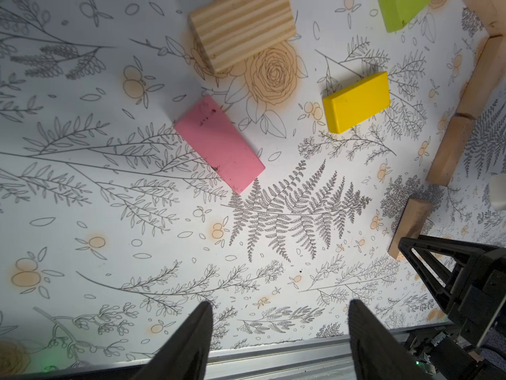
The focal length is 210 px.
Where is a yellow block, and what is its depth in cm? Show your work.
Position in the image: (356, 102)
Edges: (326, 118), (388, 87)
Size in the image = √((388 − 326)² + (118 − 87)²) = 69 px
True size ≈ 6.0 cm
Depth = focal length × true size ÷ size in the image = 210 × 6.0 ÷ 69 = 18.3 cm
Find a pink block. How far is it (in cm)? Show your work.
Position in the image: (219, 144)
Edges: (205, 160), (237, 129)
Size in the image = √((237 − 205)² + (160 − 129)²) = 45 px
True size ≈ 2.8 cm
Depth = focal length × true size ÷ size in the image = 210 × 2.8 ÷ 45 = 13.1 cm
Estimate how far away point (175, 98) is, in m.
0.135
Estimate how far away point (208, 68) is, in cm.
13.5
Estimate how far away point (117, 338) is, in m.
0.171
